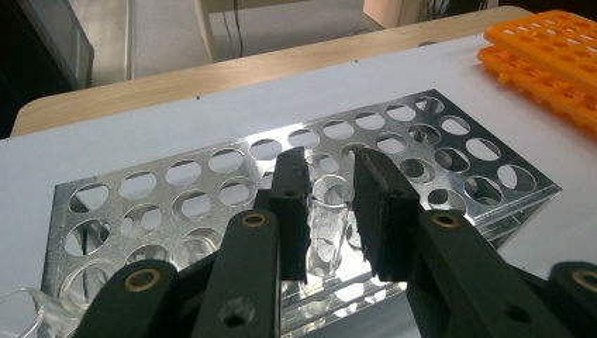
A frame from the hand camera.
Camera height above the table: 19.8 centimetres
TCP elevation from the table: 10.8 centimetres
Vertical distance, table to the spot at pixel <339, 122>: 7.3 centimetres
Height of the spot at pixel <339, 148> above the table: 7.4 centimetres
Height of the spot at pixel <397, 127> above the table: 7.4 centimetres
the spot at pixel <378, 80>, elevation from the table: 0.0 centimetres
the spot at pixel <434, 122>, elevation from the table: 7.4 centimetres
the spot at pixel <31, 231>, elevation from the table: 0.0 centimetres
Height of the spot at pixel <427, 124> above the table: 7.4 centimetres
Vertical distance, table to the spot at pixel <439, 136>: 7.4 centimetres
